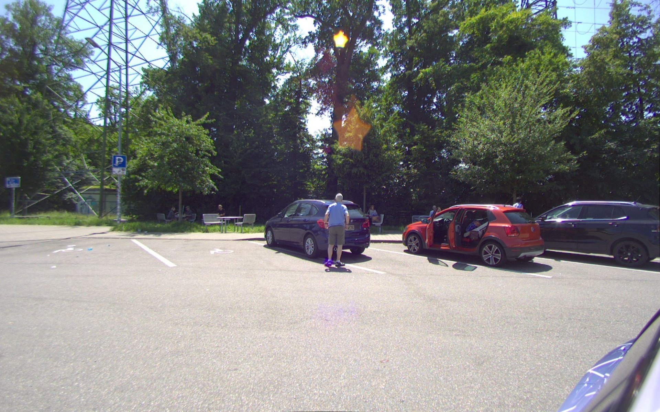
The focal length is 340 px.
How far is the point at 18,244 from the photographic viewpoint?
11810 mm

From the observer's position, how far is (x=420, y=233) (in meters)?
10.2

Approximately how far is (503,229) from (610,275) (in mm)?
2172

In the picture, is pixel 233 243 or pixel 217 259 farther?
pixel 233 243

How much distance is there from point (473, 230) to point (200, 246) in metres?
8.40

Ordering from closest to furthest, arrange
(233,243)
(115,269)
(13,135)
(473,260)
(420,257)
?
1. (115,269)
2. (473,260)
3. (420,257)
4. (233,243)
5. (13,135)

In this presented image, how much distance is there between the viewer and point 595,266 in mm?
8147

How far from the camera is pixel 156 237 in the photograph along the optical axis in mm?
13906

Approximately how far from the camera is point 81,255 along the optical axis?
9.38 metres

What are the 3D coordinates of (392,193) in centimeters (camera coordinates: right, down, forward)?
(497, -59, 2528)

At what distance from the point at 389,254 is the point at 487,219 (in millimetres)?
2776

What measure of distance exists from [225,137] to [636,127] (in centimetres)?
2667

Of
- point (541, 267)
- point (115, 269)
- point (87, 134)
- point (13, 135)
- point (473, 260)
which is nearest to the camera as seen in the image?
point (115, 269)

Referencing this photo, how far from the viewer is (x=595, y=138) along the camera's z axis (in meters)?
19.4

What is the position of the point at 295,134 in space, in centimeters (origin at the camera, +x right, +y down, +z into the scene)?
(-236, -507, 2666)

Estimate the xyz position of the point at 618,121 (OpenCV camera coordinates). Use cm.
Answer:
(1834, -484, 2133)

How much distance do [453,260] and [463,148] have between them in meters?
15.1

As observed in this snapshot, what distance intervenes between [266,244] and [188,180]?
26.5 feet

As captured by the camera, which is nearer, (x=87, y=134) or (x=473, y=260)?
(x=473, y=260)

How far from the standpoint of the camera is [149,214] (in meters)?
30.5

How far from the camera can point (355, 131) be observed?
732 inches

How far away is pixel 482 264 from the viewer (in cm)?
839
